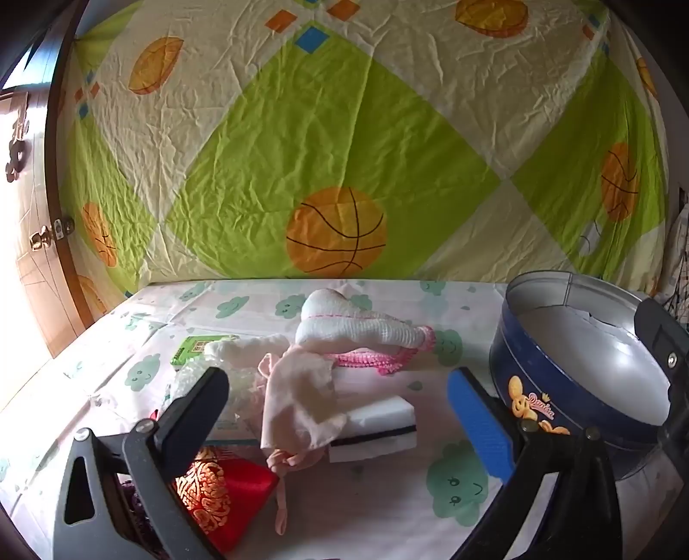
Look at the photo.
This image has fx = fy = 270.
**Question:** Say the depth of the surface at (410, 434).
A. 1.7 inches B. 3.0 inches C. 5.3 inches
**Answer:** C

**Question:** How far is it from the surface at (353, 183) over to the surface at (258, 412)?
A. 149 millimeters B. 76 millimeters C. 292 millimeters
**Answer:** C

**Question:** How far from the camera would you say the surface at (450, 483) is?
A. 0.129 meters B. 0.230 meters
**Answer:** A

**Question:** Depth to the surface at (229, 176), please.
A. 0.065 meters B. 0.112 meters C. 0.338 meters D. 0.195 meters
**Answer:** C

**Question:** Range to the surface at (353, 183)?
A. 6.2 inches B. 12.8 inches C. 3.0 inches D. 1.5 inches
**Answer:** B

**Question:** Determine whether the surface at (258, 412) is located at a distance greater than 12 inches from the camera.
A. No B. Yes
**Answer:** A

